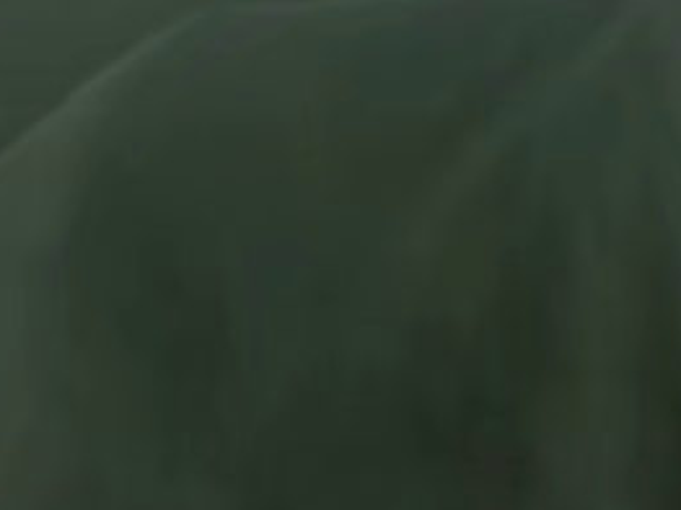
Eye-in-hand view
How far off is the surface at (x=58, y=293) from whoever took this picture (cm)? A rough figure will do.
Estimated at 30 cm.
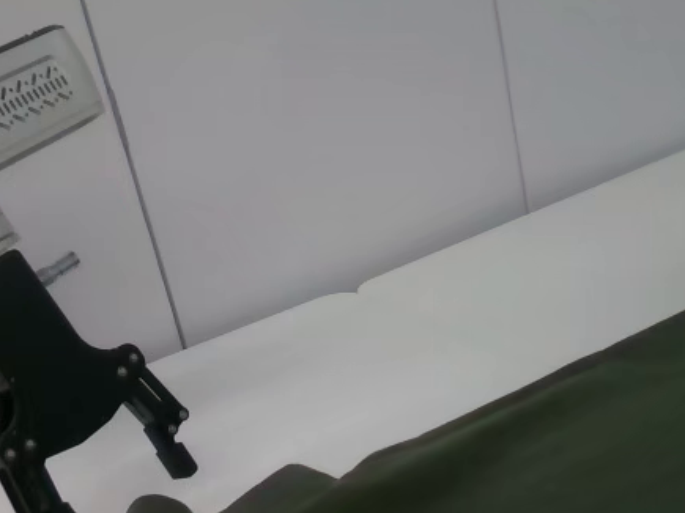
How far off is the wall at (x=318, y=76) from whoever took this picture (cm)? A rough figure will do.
Estimated at 85 cm.
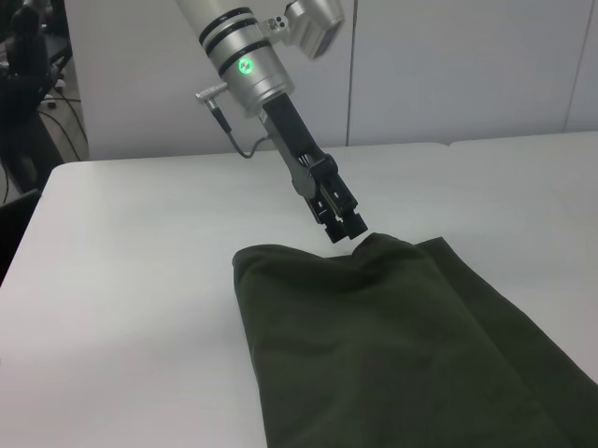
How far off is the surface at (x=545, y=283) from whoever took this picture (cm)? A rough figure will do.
Estimated at 56 cm.
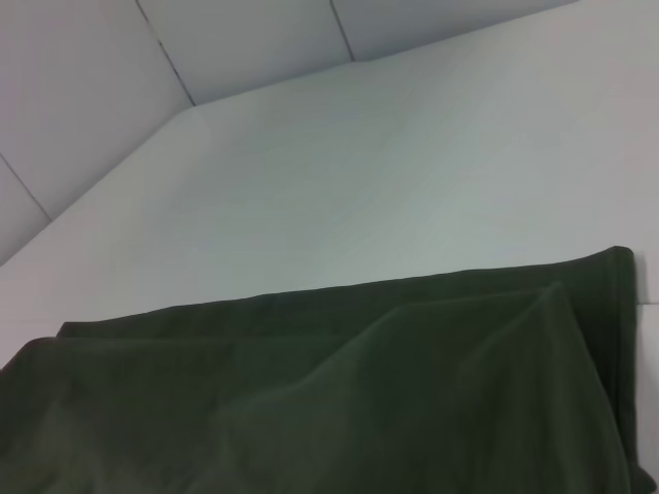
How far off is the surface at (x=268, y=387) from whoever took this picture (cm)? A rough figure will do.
Estimated at 44 cm.
